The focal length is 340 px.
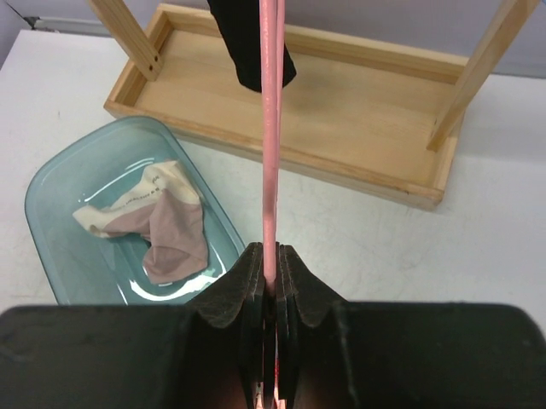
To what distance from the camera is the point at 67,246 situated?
1.694 ft

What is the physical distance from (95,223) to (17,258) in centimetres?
20.3

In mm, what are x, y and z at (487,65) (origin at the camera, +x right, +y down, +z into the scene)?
(216, -138, 331)

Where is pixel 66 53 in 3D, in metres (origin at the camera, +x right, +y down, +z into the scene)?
(-0.434, -0.318, 0.703)

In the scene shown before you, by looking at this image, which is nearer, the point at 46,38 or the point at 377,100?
the point at 377,100

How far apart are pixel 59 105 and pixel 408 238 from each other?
69.4cm

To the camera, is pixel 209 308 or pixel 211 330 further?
pixel 209 308

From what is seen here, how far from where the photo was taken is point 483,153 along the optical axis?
0.508 m

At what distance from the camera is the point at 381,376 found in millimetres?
28

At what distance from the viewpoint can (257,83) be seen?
0.407 metres

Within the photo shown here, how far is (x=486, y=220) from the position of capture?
479 mm

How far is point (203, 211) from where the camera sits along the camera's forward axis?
54.5cm

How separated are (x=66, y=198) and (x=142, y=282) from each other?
0.193m

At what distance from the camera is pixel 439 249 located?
18.83 inches

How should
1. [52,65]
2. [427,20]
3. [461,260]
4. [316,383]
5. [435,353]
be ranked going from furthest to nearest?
[52,65]
[427,20]
[461,260]
[316,383]
[435,353]

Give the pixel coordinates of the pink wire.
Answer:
[270,128]

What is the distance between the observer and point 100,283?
54.3cm

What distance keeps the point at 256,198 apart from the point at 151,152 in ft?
0.693
